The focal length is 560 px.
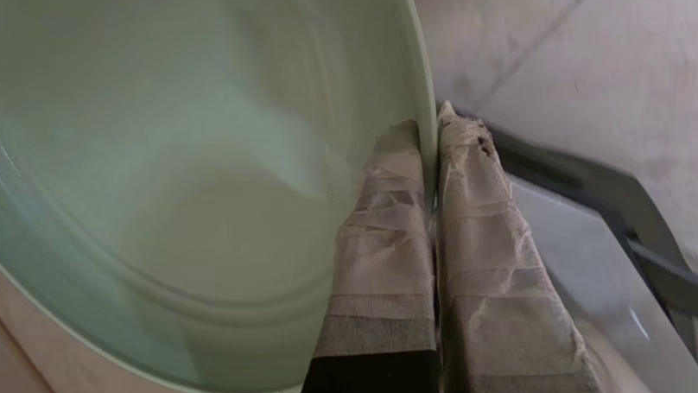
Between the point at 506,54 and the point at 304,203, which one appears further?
the point at 506,54

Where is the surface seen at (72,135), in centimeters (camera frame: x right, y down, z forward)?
(-9.9, -2.2, 20.4)

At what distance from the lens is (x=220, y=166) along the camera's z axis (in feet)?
0.655

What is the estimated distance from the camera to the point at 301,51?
0.164 metres

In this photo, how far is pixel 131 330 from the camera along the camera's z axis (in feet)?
0.669

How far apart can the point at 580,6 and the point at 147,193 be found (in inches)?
19.86

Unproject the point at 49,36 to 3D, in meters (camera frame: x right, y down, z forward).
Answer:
(-0.101, -0.054, 0.190)

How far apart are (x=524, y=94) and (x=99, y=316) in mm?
532

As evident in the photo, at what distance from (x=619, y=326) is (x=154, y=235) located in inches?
14.97

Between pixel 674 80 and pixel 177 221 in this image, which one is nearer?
pixel 177 221

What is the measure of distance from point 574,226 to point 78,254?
1.138 feet

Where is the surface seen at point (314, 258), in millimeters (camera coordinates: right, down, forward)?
(-11, 21, 190)

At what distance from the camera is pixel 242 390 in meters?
0.183

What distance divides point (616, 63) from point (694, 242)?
0.232 meters

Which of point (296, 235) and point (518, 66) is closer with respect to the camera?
point (296, 235)

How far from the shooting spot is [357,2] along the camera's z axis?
13.9cm

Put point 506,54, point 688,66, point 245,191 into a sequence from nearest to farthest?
1. point 245,191
2. point 688,66
3. point 506,54

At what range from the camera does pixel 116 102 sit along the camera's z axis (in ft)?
0.654

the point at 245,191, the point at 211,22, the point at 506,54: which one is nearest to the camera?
the point at 211,22

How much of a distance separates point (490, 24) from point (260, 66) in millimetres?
486

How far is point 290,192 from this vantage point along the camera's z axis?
0.629 ft

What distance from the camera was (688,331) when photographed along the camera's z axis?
0.448 meters

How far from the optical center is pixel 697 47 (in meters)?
0.523
